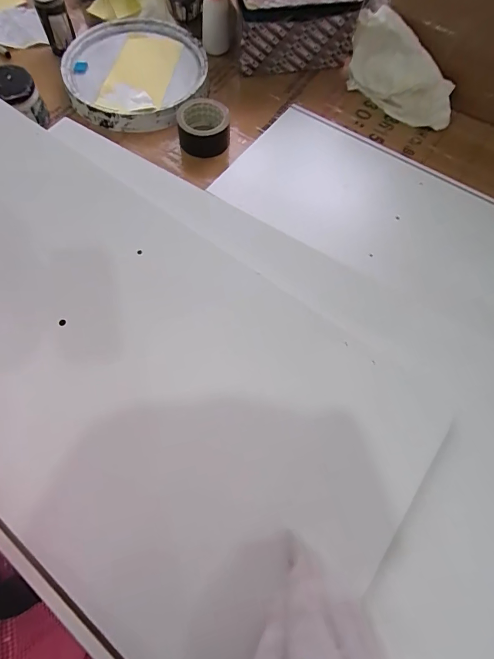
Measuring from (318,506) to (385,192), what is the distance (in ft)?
1.784

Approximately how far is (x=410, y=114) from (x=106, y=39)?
2.048ft

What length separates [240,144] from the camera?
0.664 metres

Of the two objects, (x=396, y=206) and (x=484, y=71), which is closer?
(x=396, y=206)

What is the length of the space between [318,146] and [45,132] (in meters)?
0.453

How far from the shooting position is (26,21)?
70.1 centimetres

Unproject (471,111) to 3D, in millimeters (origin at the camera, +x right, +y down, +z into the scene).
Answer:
(459, -450, 739)

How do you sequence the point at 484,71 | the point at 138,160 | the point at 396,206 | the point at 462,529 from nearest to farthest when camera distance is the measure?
1. the point at 462,529
2. the point at 138,160
3. the point at 396,206
4. the point at 484,71

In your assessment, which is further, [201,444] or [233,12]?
[233,12]

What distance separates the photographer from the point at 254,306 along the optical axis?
0.314 metres

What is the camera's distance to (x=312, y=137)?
642 millimetres

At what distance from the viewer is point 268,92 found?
0.729m

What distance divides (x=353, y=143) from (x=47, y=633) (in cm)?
79.1

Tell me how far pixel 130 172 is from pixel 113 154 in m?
0.040

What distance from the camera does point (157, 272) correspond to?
328 mm

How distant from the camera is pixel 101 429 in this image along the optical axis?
26.3 centimetres

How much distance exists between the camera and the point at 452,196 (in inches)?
23.52

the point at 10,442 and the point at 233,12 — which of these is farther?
the point at 233,12

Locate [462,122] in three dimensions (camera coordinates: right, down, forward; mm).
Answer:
(426, -413, 713)

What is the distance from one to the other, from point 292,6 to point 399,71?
0.233 meters

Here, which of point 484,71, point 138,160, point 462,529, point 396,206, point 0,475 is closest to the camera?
point 0,475

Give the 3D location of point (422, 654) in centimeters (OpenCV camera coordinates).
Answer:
(11.3, 21.0, 23.3)

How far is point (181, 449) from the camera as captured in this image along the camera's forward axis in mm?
269
